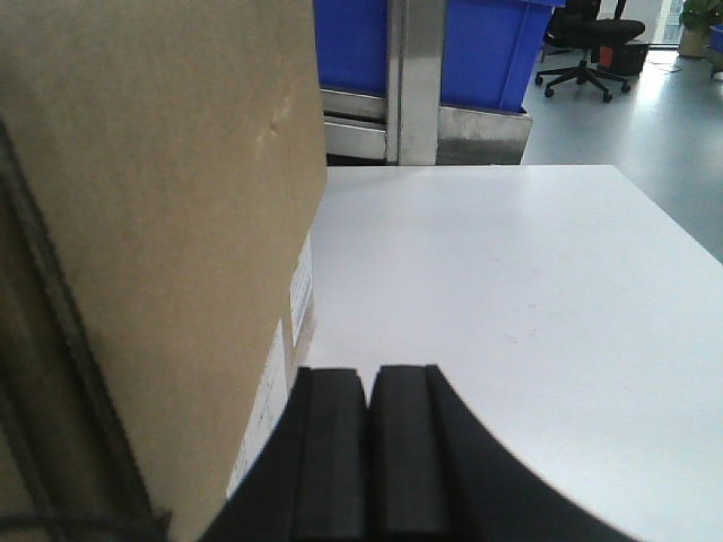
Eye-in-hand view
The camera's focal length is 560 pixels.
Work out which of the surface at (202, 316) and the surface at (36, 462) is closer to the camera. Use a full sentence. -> From the camera's viewpoint, the closer of the surface at (202, 316) and the surface at (36, 462) is the surface at (36, 462).
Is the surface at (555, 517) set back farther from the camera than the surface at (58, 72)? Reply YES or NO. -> NO
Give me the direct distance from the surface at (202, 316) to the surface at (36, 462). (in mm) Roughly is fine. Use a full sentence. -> The surface at (202, 316) and the surface at (36, 462) are 58 mm apart.
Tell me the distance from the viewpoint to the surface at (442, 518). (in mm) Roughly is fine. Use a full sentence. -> The camera is separated from the surface at (442, 518) by 70 mm.
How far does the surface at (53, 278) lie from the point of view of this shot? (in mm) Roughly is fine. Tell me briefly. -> The surface at (53, 278) sits 96 mm from the camera.
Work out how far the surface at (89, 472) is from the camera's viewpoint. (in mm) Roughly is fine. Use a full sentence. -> The surface at (89, 472) appears at a camera distance of 114 mm.
